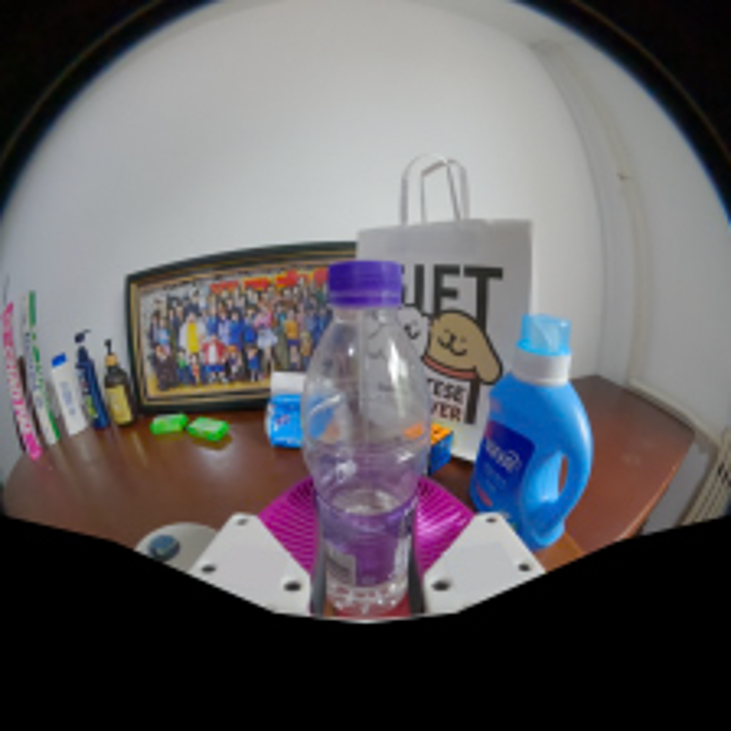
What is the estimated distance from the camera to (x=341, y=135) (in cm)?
52.8

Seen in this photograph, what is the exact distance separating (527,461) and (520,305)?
0.178m

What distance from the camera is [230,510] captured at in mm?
302

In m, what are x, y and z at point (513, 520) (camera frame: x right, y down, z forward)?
(0.152, 0.163, 0.233)

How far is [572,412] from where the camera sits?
19.0cm

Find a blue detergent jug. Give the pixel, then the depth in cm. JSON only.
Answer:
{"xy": [536, 442], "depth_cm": 21.3}

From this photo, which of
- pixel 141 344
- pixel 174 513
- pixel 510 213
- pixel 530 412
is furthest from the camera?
pixel 510 213

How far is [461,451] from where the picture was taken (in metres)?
0.395

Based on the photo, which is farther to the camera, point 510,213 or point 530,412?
point 510,213

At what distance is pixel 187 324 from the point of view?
1.772 ft

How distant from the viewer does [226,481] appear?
358 mm

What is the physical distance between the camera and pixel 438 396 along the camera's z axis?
16.25 inches

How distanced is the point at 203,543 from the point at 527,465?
0.282 meters

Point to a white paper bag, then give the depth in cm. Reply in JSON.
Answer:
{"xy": [448, 288], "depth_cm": 36.6}

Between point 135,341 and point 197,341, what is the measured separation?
17.8cm

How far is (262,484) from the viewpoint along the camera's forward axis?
0.360m

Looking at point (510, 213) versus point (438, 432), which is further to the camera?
point (510, 213)

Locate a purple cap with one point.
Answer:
(367, 285)

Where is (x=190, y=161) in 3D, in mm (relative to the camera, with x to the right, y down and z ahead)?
(-446, -512, 463)

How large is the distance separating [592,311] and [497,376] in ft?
2.851
